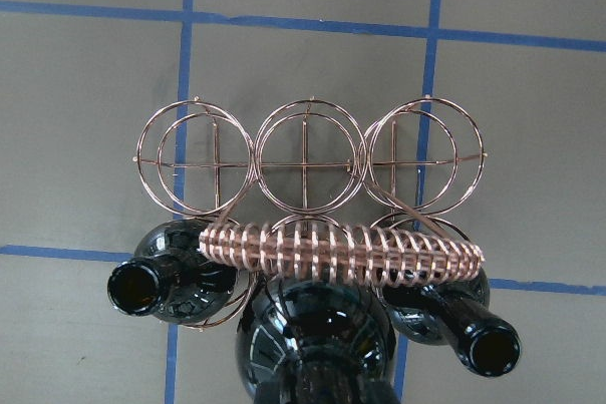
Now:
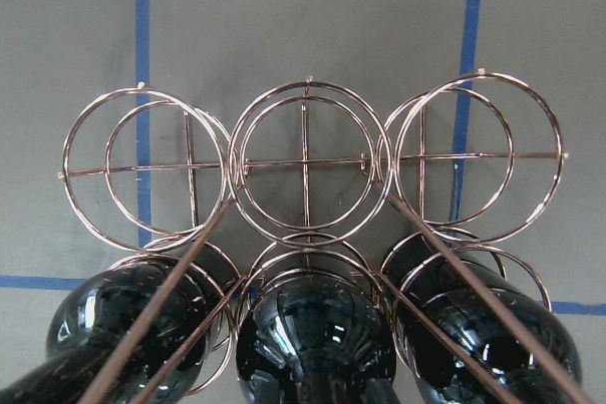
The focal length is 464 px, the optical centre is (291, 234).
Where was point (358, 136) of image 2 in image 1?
[345, 146]
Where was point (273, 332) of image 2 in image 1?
moved
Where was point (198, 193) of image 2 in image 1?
[221, 187]
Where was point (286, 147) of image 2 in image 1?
[290, 153]
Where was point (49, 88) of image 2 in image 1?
[110, 103]
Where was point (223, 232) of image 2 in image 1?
[239, 215]
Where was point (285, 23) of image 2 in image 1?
[292, 61]
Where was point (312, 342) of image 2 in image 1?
moved
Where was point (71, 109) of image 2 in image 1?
[126, 119]
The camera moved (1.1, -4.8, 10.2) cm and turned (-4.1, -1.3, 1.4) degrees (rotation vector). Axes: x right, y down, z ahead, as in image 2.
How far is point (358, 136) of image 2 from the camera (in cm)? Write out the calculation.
In image 1: (345, 146)
Lens distortion: small
Corrected for the turn = (345, 146) rotated by (4.1, 1.3, -1.4) degrees = (354, 109)
Disparity in y = 109 - 136 = -27 px
Pixels from centre = 109 - 234 = -125 px
Depth = (focal length * move down - pixels from centre * move ahead) / disparity = (464 * (-4.8) - (-125) * 10.2) / (-27) = (-2227.2 - (-1275)) / (-27) = -952.2 / (-27) = 35.3 cm
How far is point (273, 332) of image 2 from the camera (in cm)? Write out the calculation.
In image 1: it moved, so can't triangulate
Depth by eye: about 19.4 cm
